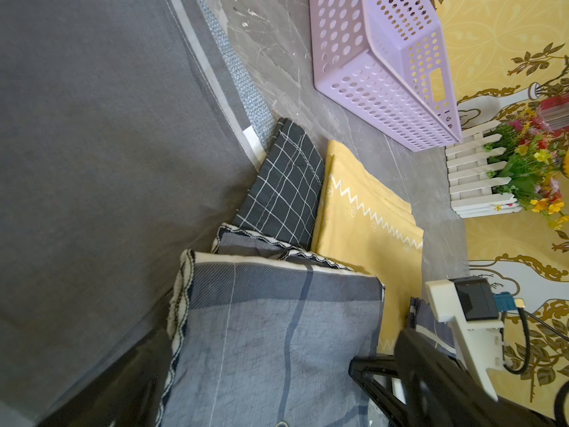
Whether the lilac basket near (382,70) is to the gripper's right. yes
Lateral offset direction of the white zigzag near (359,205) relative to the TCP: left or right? right
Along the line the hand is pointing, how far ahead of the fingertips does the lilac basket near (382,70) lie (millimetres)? 235 mm
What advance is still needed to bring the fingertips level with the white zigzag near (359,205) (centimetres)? 18.2 cm
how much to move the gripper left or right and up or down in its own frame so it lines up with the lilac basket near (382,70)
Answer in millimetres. right: 114 mm and up: 95 mm
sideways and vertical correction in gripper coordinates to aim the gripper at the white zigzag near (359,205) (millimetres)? right: 92 mm and down: 34 mm
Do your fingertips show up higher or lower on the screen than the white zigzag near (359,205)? lower
